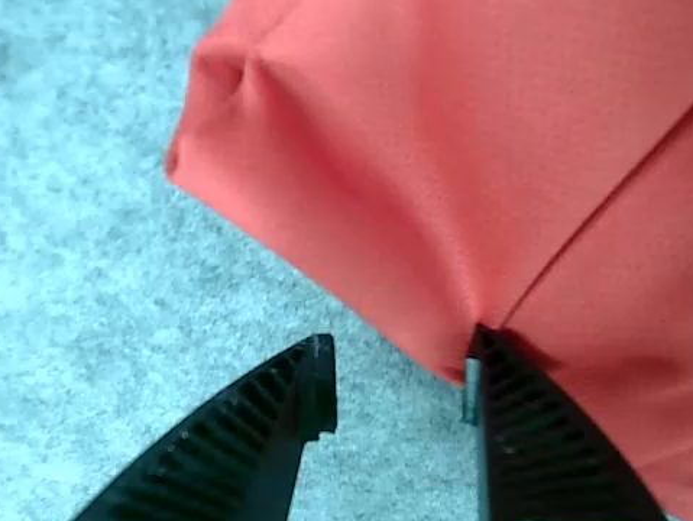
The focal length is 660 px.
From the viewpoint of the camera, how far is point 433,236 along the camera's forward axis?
12.6cm

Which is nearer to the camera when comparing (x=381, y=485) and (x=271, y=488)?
(x=271, y=488)

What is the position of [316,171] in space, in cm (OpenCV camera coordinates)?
(-0.6, -1.6, 12.1)

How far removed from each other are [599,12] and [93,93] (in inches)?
3.57

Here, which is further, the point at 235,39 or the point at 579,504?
the point at 235,39

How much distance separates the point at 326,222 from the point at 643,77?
6.1 centimetres

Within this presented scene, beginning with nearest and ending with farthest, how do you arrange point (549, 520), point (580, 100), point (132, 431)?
point (549, 520) < point (580, 100) < point (132, 431)

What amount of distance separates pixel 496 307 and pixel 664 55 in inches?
2.12

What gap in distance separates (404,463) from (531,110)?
96mm

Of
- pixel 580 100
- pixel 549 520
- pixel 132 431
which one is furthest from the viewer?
pixel 132 431

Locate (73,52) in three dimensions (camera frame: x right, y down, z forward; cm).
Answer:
(-5.0, -3.8, 12.0)

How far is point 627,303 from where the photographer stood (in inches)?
5.01

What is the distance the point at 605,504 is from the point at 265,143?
0.078m

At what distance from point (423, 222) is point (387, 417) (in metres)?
0.058

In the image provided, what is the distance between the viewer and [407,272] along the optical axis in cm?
13.0

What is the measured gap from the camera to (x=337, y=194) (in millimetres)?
123

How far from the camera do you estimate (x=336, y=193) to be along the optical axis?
12.3 centimetres

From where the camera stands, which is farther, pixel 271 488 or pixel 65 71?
pixel 65 71

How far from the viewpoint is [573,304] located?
0.128 m

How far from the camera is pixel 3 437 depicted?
0.170m

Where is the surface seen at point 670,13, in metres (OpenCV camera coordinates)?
(0.053, -0.040, 0.106)

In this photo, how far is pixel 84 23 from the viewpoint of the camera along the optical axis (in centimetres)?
11.7

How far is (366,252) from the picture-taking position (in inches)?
5.04
